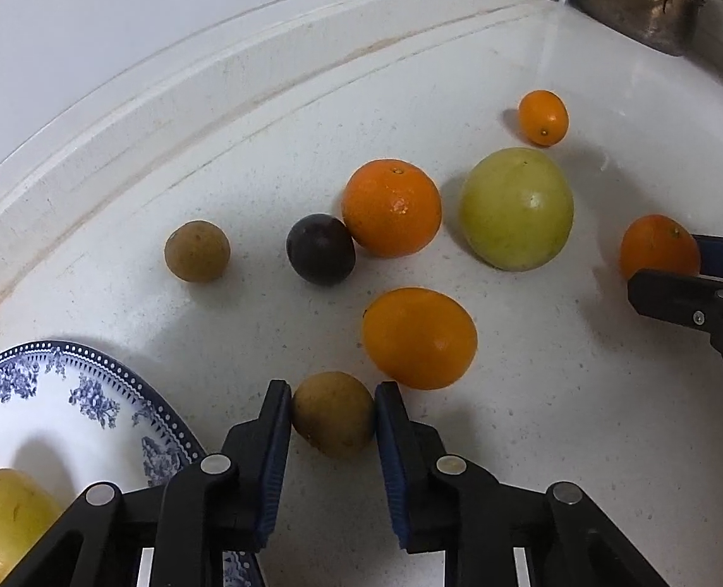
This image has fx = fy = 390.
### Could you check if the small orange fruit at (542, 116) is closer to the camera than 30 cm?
Yep

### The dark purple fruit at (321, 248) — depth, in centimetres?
About 14 cm from the camera.

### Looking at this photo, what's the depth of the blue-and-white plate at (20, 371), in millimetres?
About 125 mm from the camera.

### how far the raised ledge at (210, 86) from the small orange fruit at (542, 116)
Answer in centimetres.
I get 19 cm.

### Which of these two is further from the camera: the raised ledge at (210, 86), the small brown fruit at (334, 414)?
The raised ledge is the more distant one.

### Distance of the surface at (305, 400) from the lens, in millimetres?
The surface at (305, 400) sits about 114 mm away.

